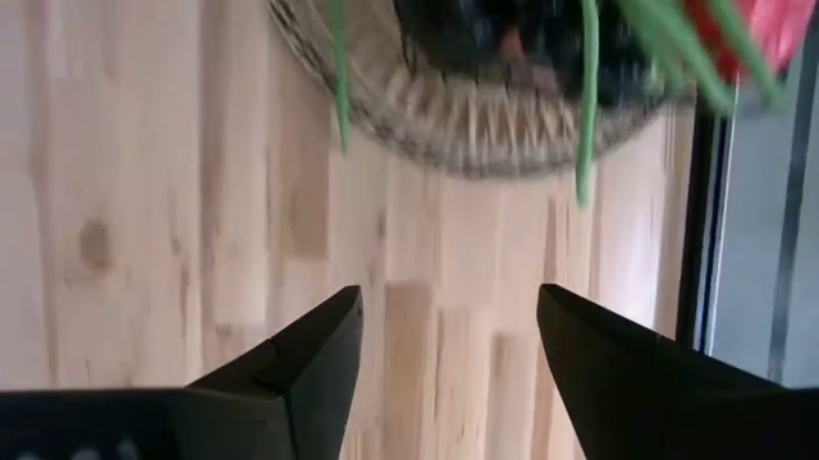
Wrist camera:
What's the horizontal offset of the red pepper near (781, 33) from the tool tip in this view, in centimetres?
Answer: 17.2 centimetres to the right
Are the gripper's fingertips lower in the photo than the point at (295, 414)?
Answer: no
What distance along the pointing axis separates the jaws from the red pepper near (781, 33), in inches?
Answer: ~5.3 inches
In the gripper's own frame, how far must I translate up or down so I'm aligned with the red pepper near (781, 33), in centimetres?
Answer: 7.5 centimetres up
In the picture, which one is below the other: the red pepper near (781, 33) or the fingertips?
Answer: the fingertips
